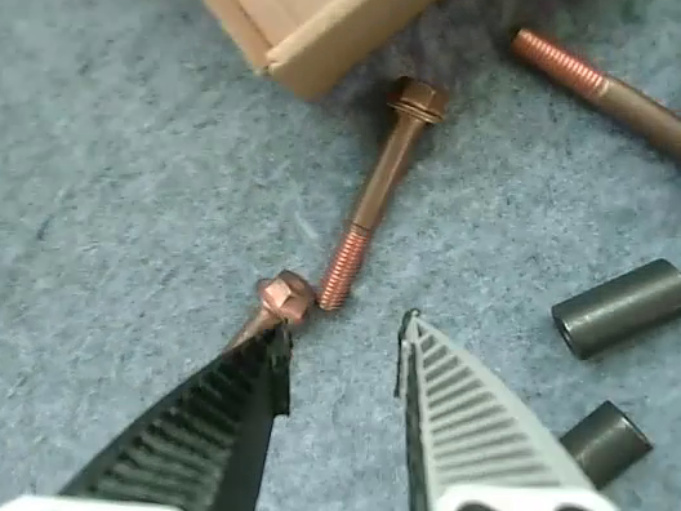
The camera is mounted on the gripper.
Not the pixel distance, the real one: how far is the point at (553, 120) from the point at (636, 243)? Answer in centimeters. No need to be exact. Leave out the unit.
4
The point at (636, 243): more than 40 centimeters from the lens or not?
no
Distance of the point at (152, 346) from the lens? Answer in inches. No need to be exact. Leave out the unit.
8
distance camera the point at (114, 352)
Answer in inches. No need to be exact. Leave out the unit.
8
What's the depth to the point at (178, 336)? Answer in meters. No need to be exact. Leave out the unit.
0.20
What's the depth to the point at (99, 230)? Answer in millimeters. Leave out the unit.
201
